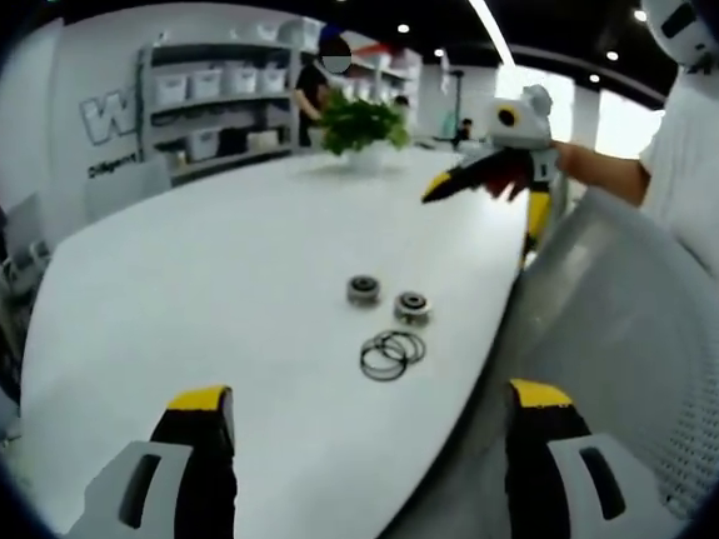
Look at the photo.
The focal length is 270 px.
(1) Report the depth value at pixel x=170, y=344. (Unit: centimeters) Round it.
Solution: 24
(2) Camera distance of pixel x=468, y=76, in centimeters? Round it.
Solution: 388
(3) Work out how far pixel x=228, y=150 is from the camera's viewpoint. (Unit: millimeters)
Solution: 2092
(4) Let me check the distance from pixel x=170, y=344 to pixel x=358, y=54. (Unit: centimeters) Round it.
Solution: 408
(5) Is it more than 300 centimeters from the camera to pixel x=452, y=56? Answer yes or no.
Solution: yes
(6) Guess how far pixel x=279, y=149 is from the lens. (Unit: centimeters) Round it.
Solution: 236
